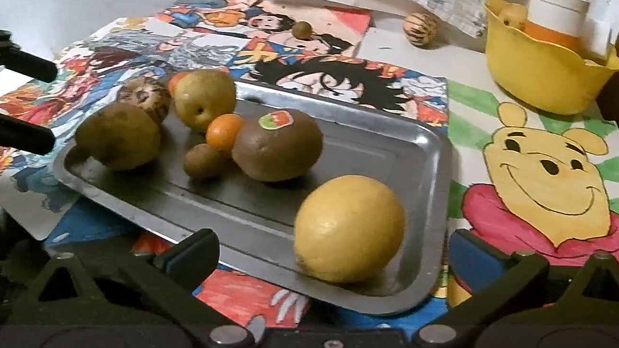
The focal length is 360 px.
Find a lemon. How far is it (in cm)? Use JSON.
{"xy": [349, 228], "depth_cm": 16.9}
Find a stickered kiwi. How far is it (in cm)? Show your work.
Position in the image: (278, 147)
Endpoints: (232, 157), (323, 136)
Span in the image = √((323 - 232)² + (157 - 136)²) = 93 px
True span ≈ 6.5 cm
Distance = focal length · true span / span in the image = 360 · 6.5 / 93 = 25.2 cm
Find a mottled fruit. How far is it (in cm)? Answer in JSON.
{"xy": [145, 97], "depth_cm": 27.2}
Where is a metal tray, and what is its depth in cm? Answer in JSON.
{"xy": [368, 142], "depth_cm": 31.0}
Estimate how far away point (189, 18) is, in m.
0.527
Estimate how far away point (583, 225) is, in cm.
25.1
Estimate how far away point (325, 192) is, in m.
0.187
